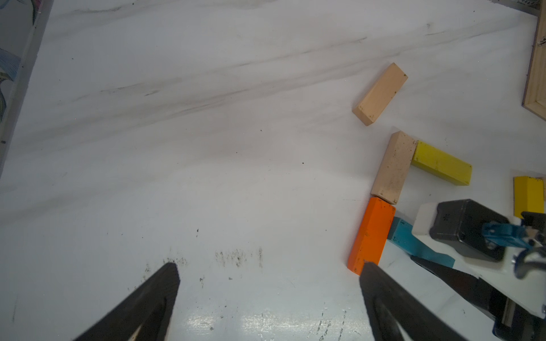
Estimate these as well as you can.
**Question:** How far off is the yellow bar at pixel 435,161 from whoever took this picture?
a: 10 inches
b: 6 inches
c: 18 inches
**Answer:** a

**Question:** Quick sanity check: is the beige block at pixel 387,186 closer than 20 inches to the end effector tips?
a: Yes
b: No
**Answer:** a

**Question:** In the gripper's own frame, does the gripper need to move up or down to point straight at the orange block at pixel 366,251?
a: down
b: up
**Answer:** a

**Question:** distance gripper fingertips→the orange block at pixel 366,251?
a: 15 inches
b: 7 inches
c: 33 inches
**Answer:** b

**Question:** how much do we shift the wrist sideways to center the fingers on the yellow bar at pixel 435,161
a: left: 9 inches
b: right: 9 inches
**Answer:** b

